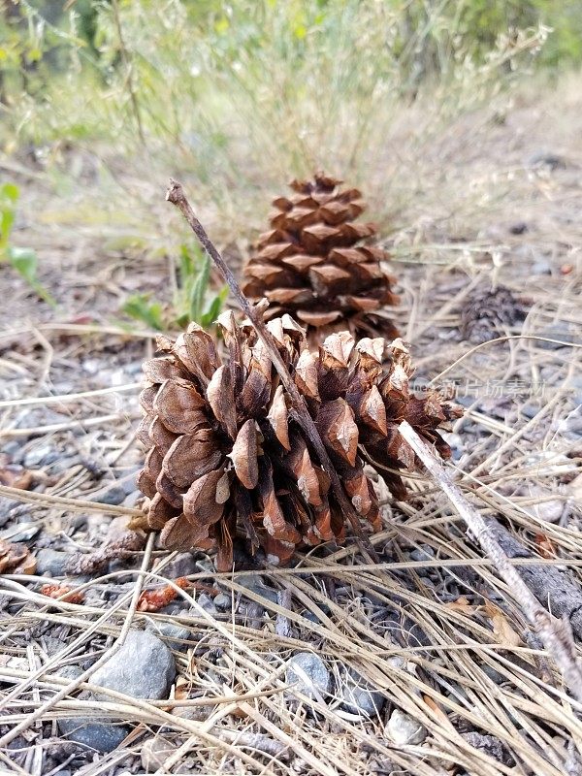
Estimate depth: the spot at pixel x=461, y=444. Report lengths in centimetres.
roughly 31.6 centimetres
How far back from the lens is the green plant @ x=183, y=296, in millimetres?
roughly 404 millimetres
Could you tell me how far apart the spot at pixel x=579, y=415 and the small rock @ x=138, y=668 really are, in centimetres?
roughly 19.1 centimetres
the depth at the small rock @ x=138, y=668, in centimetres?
roughly 23.1 centimetres
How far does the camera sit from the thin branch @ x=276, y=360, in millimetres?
roughly 236 millimetres
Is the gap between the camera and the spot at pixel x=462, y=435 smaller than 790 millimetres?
yes
